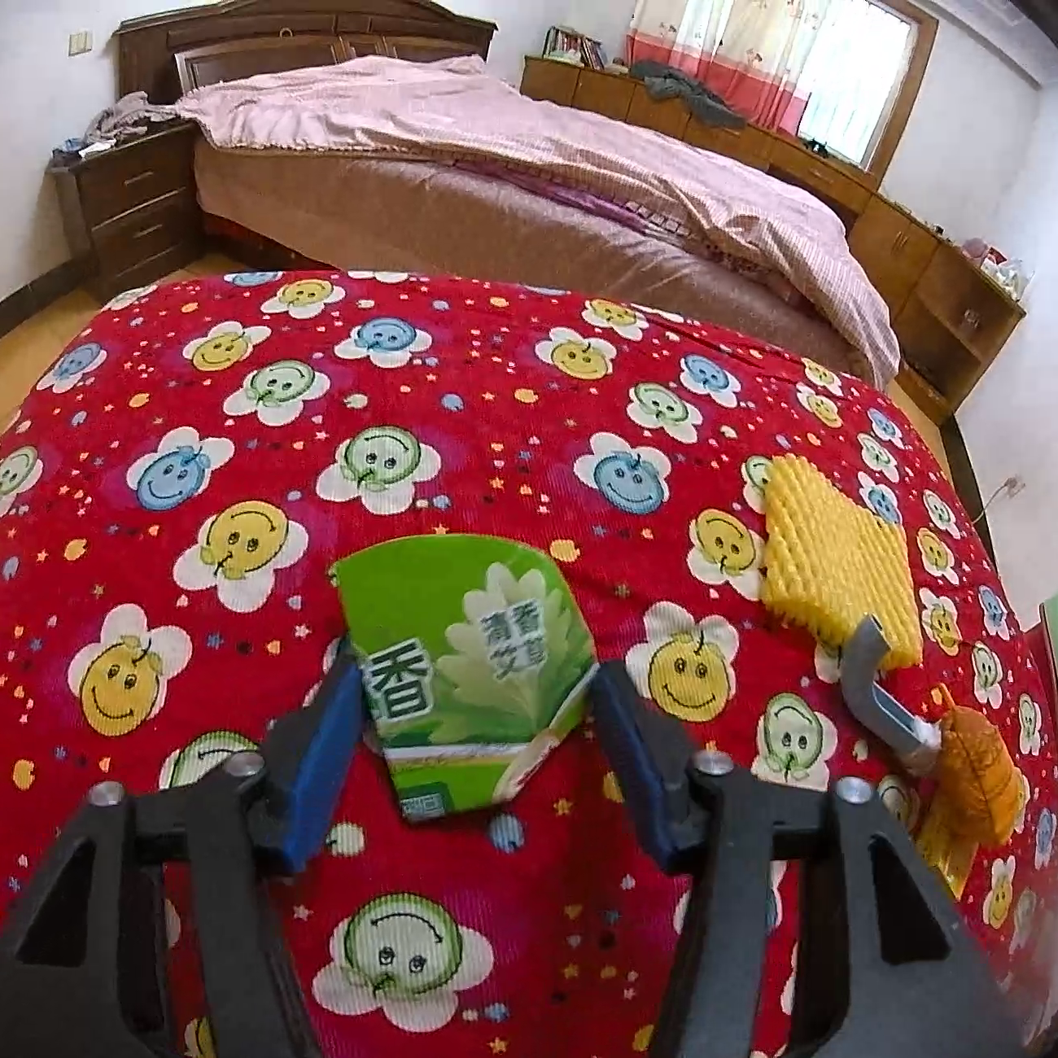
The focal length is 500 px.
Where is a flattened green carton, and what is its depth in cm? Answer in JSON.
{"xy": [464, 668], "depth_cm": 10.8}
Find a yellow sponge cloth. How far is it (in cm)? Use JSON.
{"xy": [830, 562], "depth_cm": 14.8}
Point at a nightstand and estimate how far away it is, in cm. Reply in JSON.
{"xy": [126, 204], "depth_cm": 93.3}
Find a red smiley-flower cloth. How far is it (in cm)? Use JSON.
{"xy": [411, 383], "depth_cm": 18.9}
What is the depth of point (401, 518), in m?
0.152
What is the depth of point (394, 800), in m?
0.103
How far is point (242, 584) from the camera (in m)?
0.130
